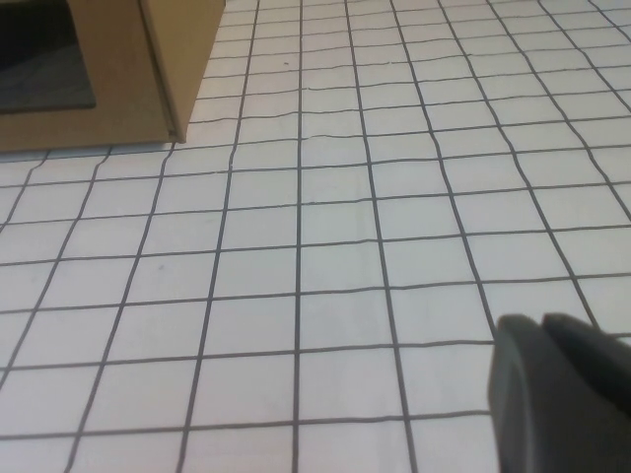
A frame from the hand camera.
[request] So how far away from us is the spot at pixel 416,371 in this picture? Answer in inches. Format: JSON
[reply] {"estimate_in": 10.5}
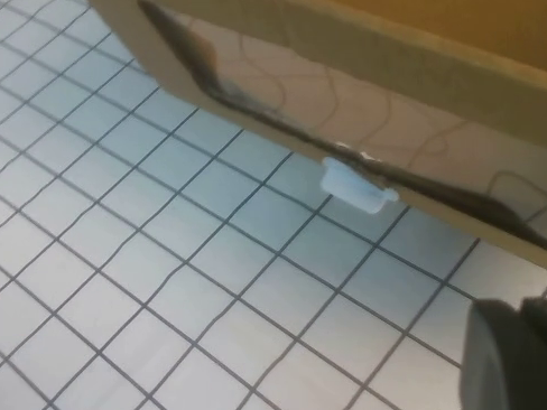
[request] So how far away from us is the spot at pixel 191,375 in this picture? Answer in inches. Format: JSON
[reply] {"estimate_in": 15.5}
